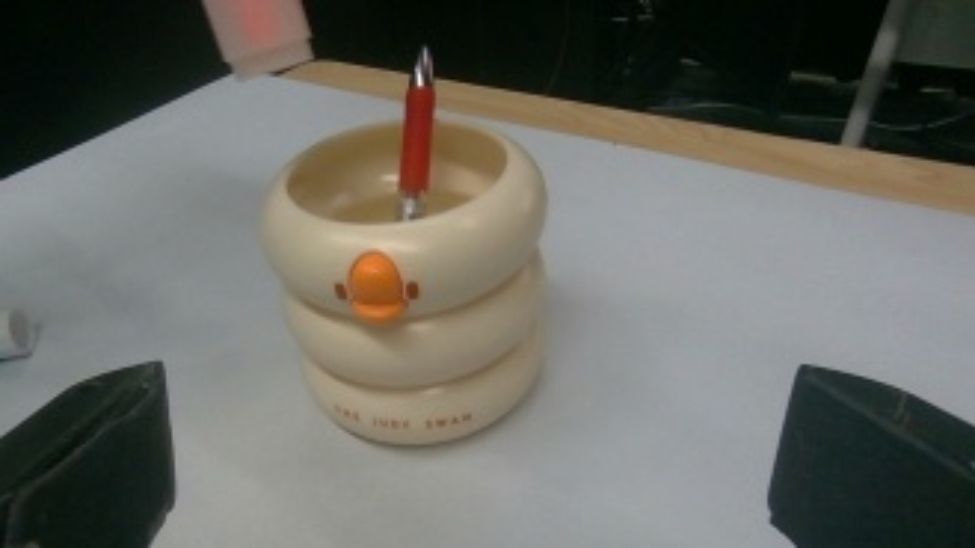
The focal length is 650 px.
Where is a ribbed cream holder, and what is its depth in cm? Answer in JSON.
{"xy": [416, 294], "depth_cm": 19.7}
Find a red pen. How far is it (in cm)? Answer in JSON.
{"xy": [422, 96], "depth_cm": 24.1}
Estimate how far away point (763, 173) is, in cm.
41.8
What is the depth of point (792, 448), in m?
0.083
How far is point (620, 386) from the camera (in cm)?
26.9
